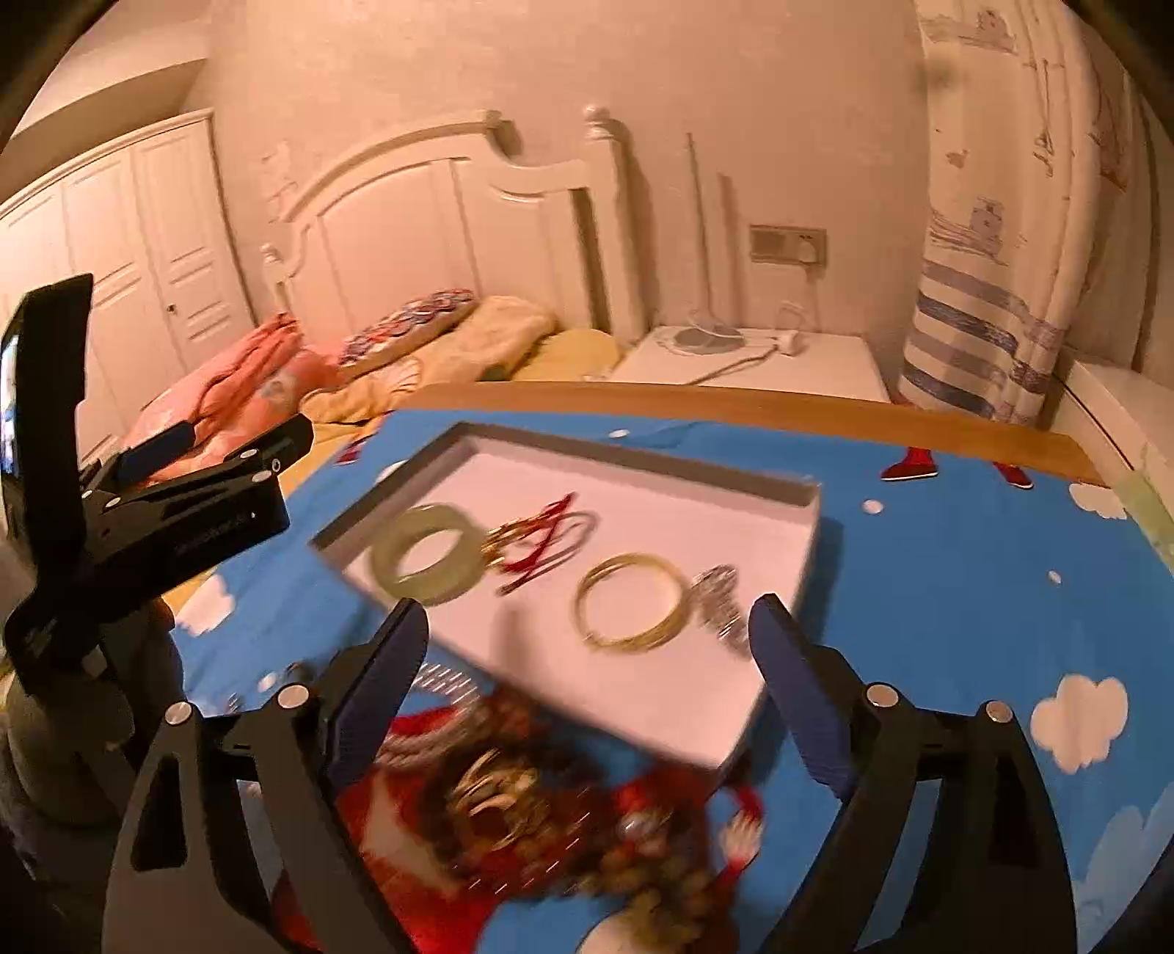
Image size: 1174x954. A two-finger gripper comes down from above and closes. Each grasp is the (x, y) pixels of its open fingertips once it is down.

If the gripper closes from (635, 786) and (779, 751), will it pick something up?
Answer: No

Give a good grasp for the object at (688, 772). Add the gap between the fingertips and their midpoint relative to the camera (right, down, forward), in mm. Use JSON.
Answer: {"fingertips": [[549, 746], [572, 690]], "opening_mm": 30, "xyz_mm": [-13, 102, 180]}

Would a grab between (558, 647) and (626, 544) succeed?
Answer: No

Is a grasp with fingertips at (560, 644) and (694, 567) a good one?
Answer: Yes

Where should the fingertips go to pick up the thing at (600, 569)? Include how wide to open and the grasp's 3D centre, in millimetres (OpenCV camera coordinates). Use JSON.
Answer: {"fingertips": [[586, 671], [668, 548]], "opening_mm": 89, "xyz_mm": [22, 63, 230]}

